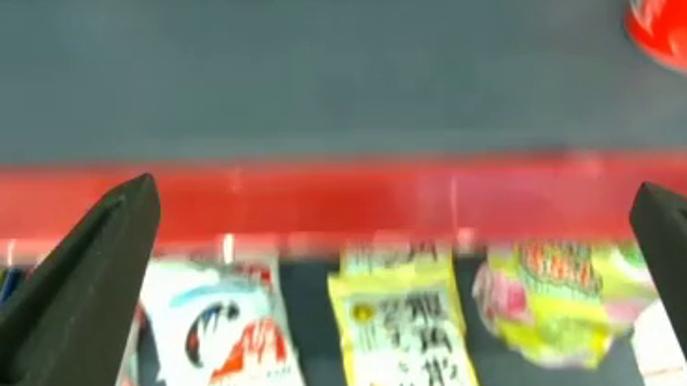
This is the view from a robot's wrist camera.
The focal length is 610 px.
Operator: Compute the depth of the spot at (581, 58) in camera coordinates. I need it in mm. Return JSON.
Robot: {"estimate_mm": 274}
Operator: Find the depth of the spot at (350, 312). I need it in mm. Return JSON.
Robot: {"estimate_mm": 603}
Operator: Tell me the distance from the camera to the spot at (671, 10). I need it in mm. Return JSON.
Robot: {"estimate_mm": 263}
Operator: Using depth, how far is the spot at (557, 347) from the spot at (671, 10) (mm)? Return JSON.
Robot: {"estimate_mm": 383}
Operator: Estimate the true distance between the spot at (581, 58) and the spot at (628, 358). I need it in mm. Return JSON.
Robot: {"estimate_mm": 431}
